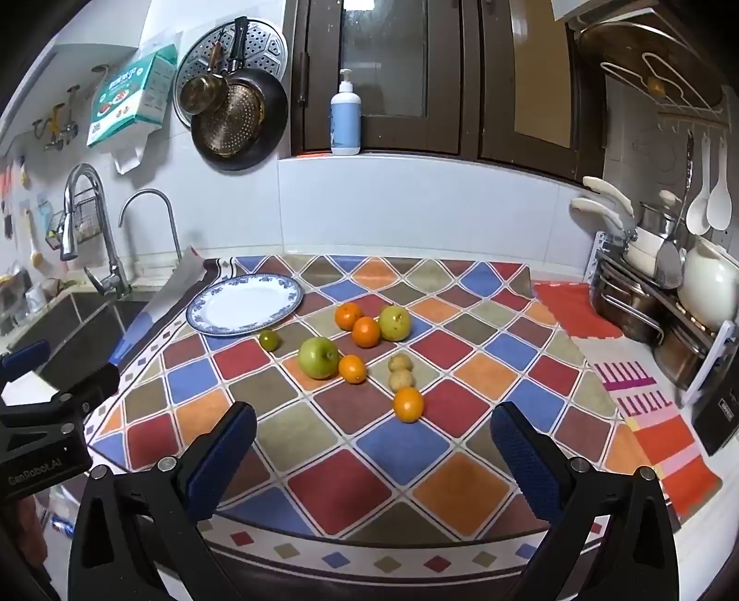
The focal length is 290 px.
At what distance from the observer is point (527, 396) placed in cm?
30.6

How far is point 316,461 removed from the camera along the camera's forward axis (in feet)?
0.775

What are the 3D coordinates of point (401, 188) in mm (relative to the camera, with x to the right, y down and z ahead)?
(53, -249, 507)

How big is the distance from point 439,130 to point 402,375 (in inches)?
19.72

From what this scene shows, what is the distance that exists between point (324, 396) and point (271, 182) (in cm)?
44.1

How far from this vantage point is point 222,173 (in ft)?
1.619

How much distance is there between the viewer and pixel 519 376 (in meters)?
0.338

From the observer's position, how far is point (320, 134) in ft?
1.674

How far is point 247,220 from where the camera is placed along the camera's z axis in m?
0.552

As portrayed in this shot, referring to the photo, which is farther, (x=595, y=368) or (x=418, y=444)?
(x=595, y=368)

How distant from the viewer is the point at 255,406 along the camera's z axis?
0.287m

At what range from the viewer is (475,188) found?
0.495 metres

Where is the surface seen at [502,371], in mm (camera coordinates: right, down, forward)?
(171, 71, 345)

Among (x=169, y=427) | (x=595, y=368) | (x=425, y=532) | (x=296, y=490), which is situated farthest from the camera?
(x=595, y=368)

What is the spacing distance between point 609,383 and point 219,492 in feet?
1.576

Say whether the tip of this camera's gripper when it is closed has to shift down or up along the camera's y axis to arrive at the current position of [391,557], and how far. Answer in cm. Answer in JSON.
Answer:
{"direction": "down", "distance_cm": 14.4}

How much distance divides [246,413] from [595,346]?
531 millimetres

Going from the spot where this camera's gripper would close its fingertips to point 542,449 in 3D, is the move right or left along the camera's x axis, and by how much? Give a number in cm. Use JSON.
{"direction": "right", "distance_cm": 5.1}

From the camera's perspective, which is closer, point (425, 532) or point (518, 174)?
point (425, 532)

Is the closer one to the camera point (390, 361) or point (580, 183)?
point (390, 361)

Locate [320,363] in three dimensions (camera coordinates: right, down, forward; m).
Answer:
(-0.059, 0.050, 0.312)

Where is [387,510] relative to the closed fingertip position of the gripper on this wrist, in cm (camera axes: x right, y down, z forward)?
(1.0, 12.2, 6.7)

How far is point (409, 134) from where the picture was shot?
0.504 metres

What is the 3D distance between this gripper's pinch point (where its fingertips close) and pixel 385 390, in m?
0.197

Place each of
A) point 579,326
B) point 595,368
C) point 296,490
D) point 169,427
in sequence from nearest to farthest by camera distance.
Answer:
point 296,490 → point 169,427 → point 595,368 → point 579,326

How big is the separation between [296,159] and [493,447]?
0.568m

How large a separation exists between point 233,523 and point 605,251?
0.787 m
